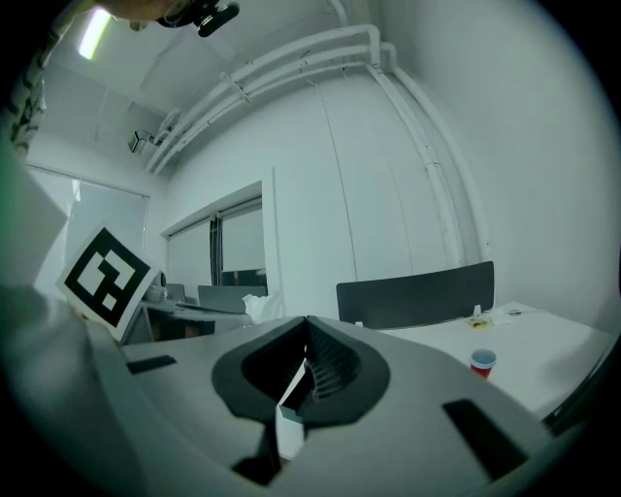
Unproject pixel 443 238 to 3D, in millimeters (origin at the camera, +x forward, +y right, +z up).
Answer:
(620, 713, 46)

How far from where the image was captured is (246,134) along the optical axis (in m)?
1.191

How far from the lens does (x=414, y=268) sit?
2.205ft

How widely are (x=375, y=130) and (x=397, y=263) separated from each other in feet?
2.844

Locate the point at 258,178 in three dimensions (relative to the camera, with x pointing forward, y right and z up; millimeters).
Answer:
(1047, -397, 535)

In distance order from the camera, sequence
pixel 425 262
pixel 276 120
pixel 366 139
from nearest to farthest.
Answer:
pixel 425 262, pixel 366 139, pixel 276 120

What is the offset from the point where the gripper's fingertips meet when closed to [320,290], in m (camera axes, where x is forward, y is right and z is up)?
(0.726, 0.071, -0.202)

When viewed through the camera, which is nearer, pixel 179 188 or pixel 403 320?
pixel 403 320

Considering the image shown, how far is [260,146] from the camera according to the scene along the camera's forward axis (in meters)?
1.101

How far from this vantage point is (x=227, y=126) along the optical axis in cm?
135.7

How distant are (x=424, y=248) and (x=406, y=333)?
440 millimetres

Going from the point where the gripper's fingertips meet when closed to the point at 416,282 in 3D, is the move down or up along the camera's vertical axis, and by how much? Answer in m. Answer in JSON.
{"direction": "down", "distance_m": 0.109}

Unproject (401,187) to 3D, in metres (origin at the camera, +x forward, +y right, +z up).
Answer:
(0.719, 0.517, 0.334)

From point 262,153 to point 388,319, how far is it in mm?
1440

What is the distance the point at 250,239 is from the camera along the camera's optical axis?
1.264 m

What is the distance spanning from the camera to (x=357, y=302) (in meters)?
0.653

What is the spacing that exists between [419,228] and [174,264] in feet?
9.398

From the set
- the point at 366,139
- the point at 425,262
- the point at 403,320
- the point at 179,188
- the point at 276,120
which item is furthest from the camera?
the point at 179,188

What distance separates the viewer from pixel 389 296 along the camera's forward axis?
0.605 metres

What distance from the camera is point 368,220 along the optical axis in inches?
30.39

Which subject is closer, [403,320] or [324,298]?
[403,320]

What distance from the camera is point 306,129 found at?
3.138 feet

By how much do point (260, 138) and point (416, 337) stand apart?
5.741ft

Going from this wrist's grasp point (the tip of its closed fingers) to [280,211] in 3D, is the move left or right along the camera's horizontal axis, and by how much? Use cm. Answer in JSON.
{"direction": "left", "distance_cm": 18.8}

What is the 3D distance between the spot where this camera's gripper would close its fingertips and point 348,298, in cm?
62.5

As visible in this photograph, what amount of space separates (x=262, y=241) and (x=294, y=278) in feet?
1.655

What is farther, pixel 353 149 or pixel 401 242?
pixel 353 149
